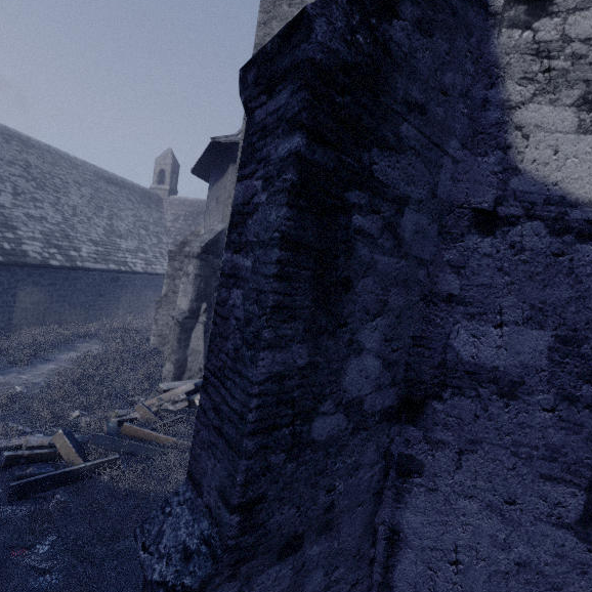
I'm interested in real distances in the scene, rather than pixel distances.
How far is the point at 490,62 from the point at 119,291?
1789cm

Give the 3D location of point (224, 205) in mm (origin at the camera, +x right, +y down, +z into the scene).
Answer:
(-2126, -2716, 9865)

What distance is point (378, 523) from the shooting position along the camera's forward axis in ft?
8.09

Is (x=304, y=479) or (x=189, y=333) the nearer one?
(x=304, y=479)

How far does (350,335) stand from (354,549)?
5.24ft

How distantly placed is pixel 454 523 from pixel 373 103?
2.90 metres

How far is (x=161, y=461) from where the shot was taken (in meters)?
5.62

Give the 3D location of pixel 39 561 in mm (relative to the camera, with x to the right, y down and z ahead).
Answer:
(-2934, 3044, 3800)

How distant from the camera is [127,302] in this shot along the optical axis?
1751 centimetres

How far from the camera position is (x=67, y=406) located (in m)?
6.96

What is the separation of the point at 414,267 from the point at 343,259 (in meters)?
0.68

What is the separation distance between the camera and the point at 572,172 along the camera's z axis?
220 cm

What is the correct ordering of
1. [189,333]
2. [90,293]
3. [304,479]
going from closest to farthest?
[304,479] → [189,333] → [90,293]

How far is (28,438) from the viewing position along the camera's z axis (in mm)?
5364

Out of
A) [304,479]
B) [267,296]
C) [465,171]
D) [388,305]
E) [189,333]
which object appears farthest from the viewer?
[189,333]

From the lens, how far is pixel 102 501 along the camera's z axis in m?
4.47

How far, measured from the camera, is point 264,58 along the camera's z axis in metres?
1.76

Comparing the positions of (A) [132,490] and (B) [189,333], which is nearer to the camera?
(A) [132,490]

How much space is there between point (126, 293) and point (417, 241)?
17.9 metres

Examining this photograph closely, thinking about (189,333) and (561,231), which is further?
(189,333)

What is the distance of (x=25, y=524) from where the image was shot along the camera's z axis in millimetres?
4173

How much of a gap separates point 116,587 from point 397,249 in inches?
175

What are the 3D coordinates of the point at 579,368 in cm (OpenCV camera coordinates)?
(193, 49, 220)
